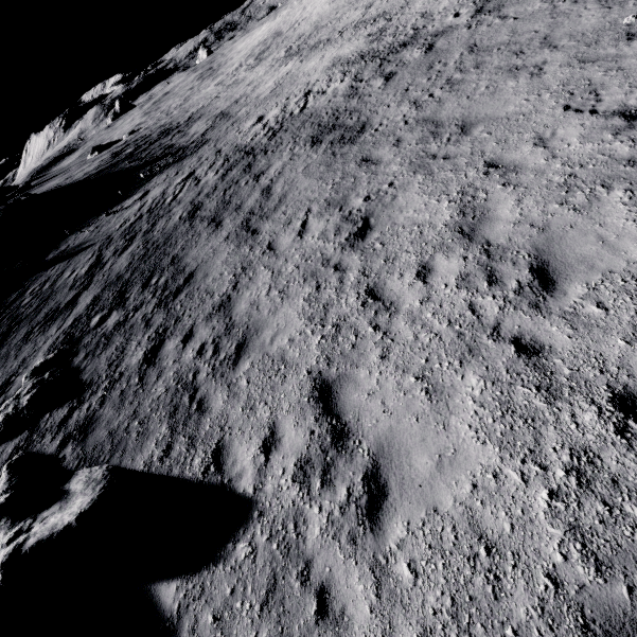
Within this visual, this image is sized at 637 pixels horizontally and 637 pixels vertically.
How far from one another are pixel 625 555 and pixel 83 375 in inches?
435

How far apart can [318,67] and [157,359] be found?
21.9m

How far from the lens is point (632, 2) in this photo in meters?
8.96

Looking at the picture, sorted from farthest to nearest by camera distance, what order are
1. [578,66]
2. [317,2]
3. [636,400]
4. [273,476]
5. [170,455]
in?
1. [317,2]
2. [578,66]
3. [170,455]
4. [273,476]
5. [636,400]

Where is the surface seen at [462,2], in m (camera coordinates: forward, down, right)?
(15.68, -14.78, 6.75)

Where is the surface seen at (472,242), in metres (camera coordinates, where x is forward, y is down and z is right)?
(6.35, -1.44, 2.90)

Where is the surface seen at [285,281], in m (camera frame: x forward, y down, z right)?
(8.26, -0.90, -0.80)

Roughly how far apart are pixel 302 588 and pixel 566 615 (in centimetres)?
273

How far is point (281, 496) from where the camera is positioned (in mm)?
4984

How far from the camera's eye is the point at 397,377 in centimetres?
532

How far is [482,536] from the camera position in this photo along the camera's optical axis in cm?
366

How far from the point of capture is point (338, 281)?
739cm

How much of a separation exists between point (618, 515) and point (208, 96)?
162ft

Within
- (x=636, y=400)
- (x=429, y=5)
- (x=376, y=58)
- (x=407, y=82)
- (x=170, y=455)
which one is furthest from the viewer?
(x=429, y=5)

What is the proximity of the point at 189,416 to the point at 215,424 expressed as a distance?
773 mm

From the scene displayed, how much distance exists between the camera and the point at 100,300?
11958 millimetres

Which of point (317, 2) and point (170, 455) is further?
point (317, 2)

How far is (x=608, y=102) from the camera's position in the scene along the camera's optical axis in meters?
7.01

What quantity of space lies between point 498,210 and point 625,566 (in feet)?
18.4

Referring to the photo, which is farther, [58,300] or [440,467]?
[58,300]

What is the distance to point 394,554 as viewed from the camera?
3.94 meters

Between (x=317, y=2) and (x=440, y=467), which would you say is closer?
(x=440, y=467)

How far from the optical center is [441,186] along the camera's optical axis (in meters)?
7.86
